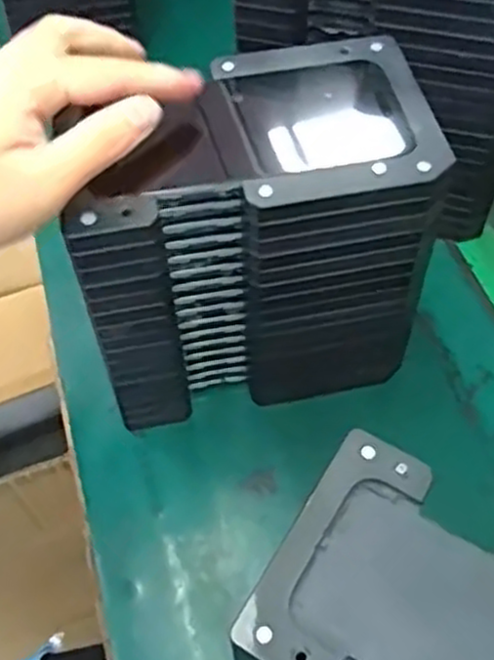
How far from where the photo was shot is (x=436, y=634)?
32.0 centimetres

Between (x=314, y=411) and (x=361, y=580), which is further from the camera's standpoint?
(x=314, y=411)

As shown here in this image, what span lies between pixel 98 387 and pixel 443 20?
1.030 ft

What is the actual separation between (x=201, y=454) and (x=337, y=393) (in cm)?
9.7

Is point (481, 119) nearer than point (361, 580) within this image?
No

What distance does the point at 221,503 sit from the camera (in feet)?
1.573

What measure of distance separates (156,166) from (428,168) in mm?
141

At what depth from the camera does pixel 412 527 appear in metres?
0.344

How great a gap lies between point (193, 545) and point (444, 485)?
158mm

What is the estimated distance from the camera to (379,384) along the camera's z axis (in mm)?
512

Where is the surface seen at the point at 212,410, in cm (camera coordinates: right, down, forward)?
(-2.3, 5.3, 51.1)

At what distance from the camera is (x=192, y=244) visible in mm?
395

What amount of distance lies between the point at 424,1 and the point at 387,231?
0.509 feet

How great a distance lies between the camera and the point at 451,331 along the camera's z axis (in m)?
0.534

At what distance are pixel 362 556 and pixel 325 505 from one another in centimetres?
2.7

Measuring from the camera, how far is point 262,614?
1.048 feet

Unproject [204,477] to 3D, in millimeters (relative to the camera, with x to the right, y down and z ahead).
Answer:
(-27, 94, 491)

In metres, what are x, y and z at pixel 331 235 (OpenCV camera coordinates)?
(0.042, -0.047, 0.376)

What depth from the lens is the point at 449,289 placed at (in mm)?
551

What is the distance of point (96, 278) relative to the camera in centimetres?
36.5

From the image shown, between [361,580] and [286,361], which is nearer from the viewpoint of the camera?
[361,580]
